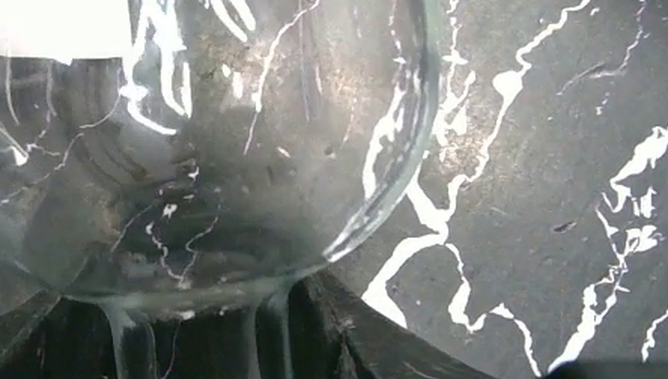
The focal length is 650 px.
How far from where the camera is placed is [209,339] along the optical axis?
12.1 centimetres

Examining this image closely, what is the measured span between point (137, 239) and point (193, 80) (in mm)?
28

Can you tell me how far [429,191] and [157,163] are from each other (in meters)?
0.09

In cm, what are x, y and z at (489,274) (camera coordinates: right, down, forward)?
(3.9, 2.2, 17.8)

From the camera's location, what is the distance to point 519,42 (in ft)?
0.57

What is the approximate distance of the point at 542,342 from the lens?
0.18 meters

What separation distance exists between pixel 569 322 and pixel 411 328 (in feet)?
0.14

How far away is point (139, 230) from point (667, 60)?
0.14m

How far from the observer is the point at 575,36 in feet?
0.58

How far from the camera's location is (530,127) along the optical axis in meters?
0.18

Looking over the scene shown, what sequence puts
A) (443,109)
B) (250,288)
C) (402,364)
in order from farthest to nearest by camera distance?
(443,109), (250,288), (402,364)

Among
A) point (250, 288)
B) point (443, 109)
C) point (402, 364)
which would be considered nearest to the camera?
point (402, 364)

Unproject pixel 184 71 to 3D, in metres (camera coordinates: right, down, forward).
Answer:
(-0.023, -0.018, 0.096)

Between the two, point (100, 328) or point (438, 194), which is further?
point (438, 194)

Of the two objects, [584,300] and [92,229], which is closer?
[92,229]

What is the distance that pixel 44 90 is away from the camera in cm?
9.4

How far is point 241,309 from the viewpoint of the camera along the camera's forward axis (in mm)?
122

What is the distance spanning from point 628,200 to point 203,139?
12.6cm

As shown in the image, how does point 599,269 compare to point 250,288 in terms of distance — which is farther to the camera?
point 599,269

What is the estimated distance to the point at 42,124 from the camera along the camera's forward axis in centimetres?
9.5

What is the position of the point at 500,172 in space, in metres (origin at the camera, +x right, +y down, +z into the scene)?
(0.042, -0.004, 0.176)

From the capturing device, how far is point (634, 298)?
184 millimetres
